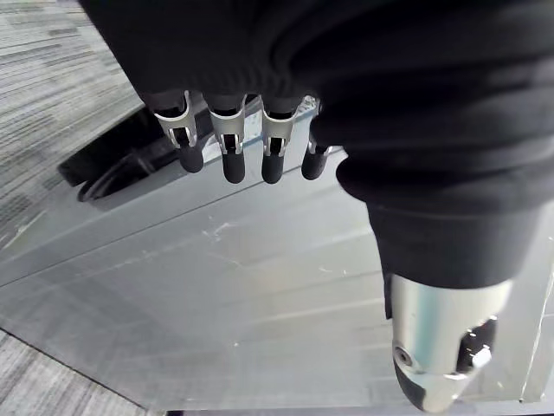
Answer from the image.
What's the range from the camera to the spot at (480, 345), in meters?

0.08

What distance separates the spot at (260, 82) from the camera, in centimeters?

7

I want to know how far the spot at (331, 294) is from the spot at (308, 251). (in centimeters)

6

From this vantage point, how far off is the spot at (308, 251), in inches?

9

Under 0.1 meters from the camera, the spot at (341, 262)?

No

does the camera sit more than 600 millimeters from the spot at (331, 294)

No

